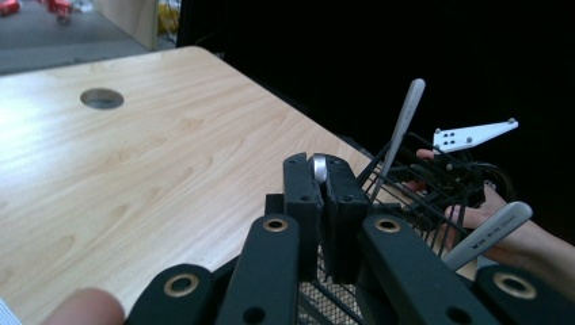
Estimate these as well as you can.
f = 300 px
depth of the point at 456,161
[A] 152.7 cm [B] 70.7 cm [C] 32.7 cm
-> C
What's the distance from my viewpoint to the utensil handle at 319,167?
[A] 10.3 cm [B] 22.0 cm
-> A
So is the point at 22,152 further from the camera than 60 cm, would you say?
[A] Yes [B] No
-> B
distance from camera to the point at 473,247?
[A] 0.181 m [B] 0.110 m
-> A
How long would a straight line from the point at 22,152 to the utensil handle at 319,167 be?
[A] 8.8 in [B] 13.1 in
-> B
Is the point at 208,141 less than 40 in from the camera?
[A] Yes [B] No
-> A
